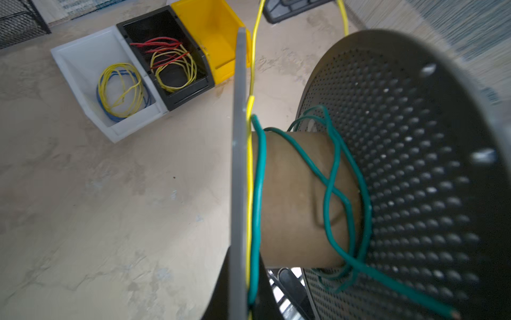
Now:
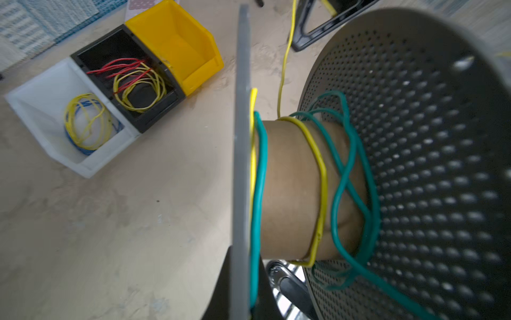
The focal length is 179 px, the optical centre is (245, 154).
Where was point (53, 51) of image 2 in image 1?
[93, 16]
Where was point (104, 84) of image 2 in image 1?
[143, 58]
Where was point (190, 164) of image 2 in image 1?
[209, 149]
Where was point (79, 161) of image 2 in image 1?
[109, 125]
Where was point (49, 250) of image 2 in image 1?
[66, 203]
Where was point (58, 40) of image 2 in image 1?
[99, 7]
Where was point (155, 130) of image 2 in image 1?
[181, 110]
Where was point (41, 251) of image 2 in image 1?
[59, 202]
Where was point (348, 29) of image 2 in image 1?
moved
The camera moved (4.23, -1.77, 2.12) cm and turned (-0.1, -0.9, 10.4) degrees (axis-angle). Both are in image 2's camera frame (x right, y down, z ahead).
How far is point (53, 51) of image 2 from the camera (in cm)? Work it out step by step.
Match in image 1: (93, 16)
Lens distortion: small, but non-square pixels can throw off triangulation
Depth by eye ~ 43.3 cm
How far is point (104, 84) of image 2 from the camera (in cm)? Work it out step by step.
Match in image 1: (143, 58)
Lens distortion: small, but non-square pixels can throw off triangulation
Depth by eye ~ 35.2 cm
